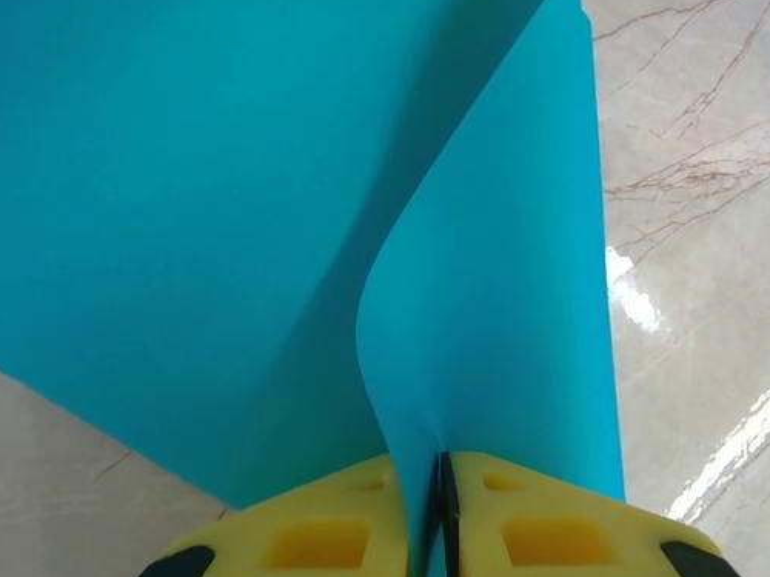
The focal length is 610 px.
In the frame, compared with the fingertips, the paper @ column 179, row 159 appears higher.
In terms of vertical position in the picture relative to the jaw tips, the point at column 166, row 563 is further down.
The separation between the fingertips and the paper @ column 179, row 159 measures 6.0 cm.
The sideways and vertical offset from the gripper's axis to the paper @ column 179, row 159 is 3.3 cm to the left and 4.9 cm up.
